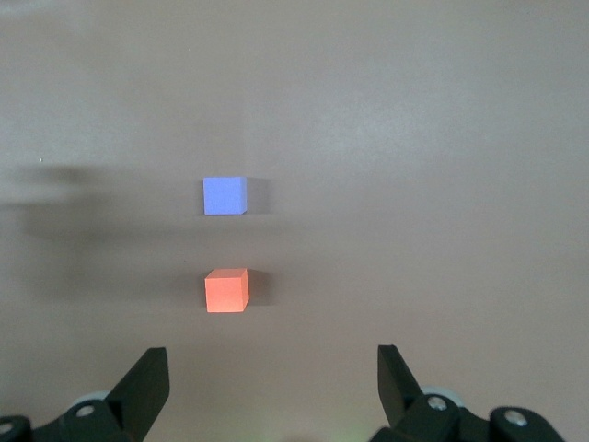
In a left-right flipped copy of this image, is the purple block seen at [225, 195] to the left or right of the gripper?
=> right
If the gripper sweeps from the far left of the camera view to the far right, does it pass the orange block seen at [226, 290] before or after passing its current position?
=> before
